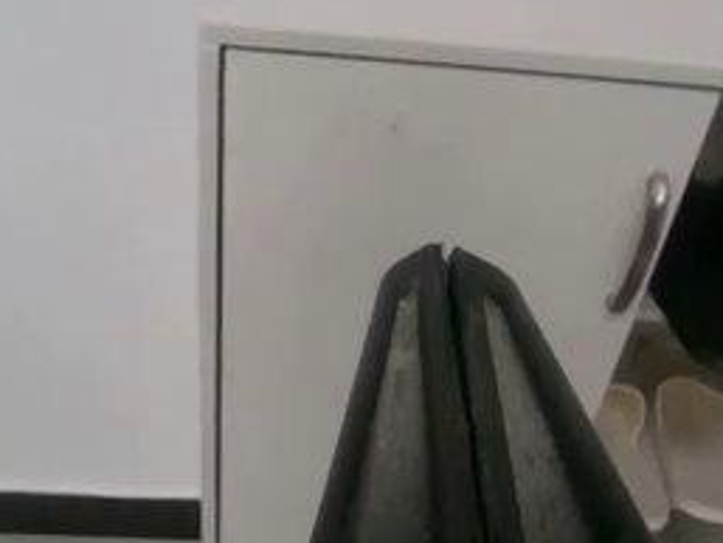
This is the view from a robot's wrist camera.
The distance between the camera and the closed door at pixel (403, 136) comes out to 28.5 cm.
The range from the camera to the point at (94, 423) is 60.6 cm.
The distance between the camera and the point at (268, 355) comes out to 33.5 cm.
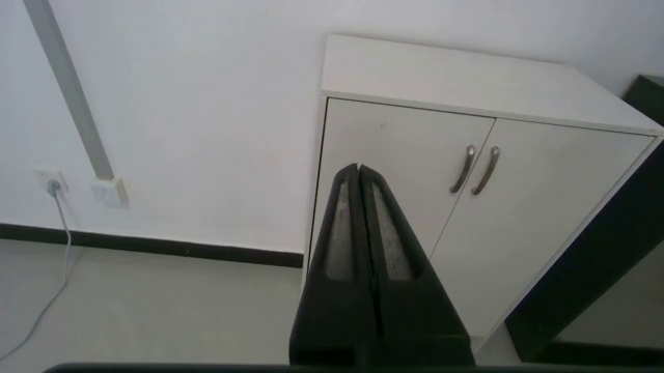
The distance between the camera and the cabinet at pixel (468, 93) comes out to 32.2 cm.
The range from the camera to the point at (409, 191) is 36.0 cm.
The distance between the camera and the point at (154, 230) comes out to 66.7 cm.
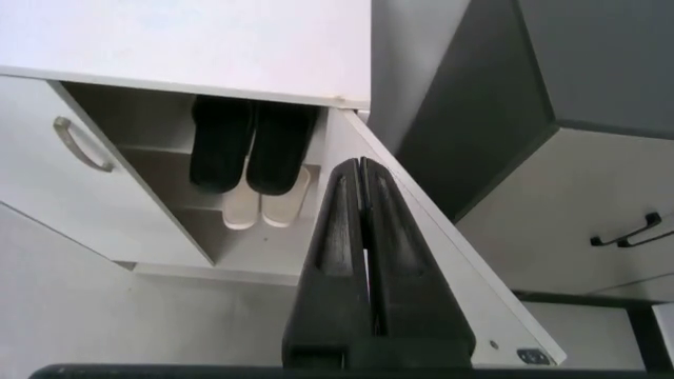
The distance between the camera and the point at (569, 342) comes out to 104.2 cm.
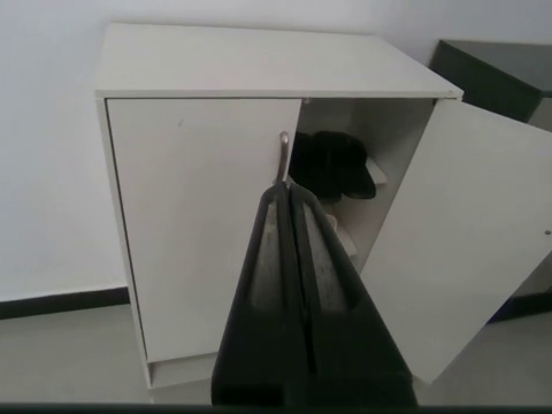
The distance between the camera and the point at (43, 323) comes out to 59.6 cm.
